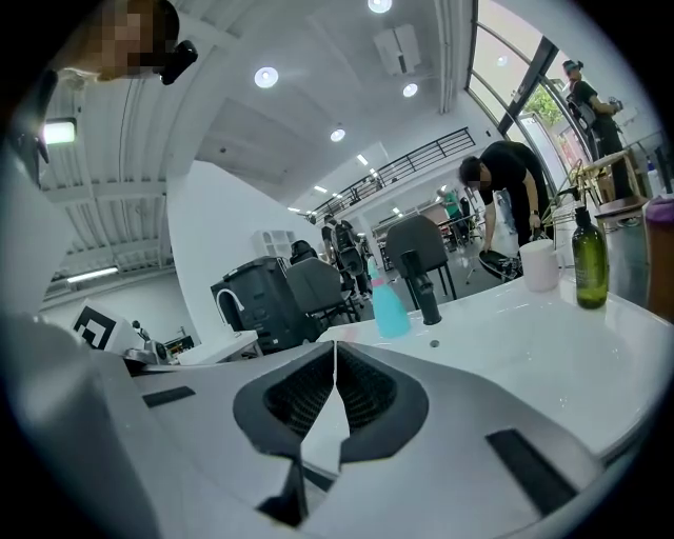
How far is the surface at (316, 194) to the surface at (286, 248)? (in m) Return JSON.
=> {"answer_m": 4.92}
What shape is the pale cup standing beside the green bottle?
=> It is roughly cylindrical.
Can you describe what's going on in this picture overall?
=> A gripper is held over a shiny white surface with bottles and a cup on it, inside a bright, open room with a high ceiling and large windows. Several people are around the room, including one in dark clothes bending over near the windows. Dark chairs stand beyond the white surface.
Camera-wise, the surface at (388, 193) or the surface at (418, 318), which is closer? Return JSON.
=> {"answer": "surface at (418, 318)"}
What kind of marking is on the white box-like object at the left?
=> It has a bold black-and-white square pattern, like a printed visual marker.
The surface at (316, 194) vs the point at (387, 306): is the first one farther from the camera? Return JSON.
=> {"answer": true}
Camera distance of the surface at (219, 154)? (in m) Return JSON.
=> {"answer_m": 4.05}
